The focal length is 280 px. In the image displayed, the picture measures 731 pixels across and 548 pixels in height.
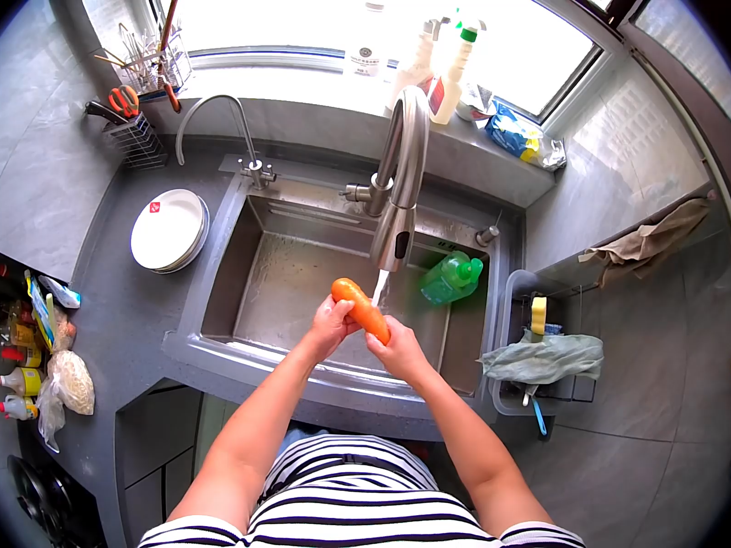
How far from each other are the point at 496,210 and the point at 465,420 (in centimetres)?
57.7

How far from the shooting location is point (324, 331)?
42.9cm

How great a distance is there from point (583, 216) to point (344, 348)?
68.1cm

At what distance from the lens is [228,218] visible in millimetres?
600

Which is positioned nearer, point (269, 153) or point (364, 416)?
point (364, 416)

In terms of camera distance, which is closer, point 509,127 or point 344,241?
point 509,127

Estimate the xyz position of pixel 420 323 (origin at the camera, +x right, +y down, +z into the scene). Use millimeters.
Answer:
(216, 193, 1084)

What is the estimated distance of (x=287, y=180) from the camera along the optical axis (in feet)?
2.203

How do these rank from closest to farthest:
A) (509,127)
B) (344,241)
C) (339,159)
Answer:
(509,127) → (339,159) → (344,241)

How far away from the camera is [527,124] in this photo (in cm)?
53.9

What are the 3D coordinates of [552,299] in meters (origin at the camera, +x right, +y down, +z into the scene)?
(0.442, 0.055, 0.558)

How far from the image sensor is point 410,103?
26.1 centimetres

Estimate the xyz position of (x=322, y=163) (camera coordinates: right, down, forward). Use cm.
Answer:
(-10.7, -28.0, 67.1)

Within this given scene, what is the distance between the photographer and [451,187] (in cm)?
68.1

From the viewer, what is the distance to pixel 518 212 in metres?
0.695

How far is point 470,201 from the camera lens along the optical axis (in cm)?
70.0

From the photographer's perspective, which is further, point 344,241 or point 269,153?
point 344,241

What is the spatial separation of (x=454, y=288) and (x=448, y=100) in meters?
0.437

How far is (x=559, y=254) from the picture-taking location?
512 millimetres

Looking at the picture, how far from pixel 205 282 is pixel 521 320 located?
738 millimetres

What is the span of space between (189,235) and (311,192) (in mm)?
308

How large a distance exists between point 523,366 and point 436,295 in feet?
1.074

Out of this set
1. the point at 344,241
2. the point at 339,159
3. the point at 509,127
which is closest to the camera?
the point at 509,127
